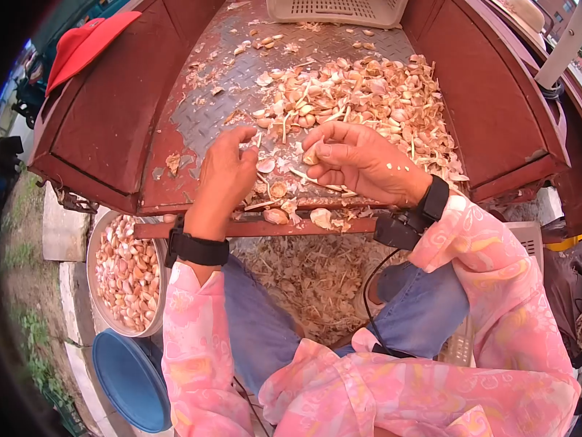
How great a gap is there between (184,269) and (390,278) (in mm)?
451

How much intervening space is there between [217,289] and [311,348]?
0.870 feet

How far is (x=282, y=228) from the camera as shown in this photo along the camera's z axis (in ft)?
1.103

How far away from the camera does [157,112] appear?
0.374 meters

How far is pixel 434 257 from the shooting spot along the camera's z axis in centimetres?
22.1

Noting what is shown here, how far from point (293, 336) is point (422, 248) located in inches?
12.05

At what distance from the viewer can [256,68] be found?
414 millimetres

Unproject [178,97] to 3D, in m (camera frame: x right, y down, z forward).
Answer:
(-0.255, -0.261, 0.398)

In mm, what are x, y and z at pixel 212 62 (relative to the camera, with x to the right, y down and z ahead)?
(-206, -379, 429)

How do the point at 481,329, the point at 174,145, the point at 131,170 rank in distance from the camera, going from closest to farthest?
the point at 481,329 < the point at 131,170 < the point at 174,145

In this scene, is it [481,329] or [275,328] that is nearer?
[481,329]

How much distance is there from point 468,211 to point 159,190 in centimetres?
45.4

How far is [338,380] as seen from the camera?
0.227 metres

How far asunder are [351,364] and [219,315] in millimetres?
189

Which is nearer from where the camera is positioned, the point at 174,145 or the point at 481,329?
the point at 481,329

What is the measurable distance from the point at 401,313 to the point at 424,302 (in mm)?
47

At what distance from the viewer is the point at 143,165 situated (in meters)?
0.347

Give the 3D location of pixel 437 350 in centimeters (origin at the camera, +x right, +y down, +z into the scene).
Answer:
(25.4, 23.8, 28.7)

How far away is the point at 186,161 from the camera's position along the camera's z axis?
0.362m

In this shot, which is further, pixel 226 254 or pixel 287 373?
pixel 287 373

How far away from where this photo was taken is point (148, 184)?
35.0 centimetres

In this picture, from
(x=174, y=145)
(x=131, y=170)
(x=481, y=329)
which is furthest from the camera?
(x=174, y=145)

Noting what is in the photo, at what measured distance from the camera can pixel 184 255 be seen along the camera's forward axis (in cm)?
21.2
